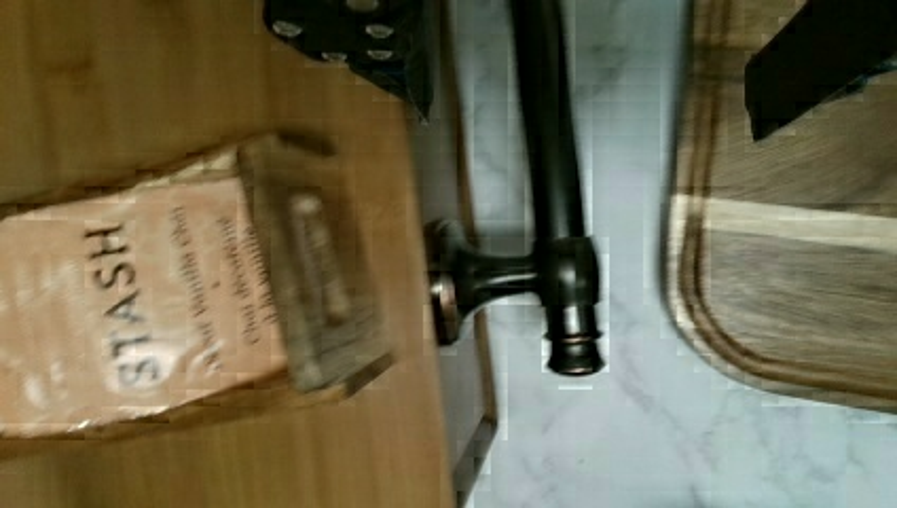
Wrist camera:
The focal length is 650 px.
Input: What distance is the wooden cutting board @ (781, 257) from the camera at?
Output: About 310 mm
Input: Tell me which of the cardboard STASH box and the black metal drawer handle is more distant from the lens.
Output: The black metal drawer handle
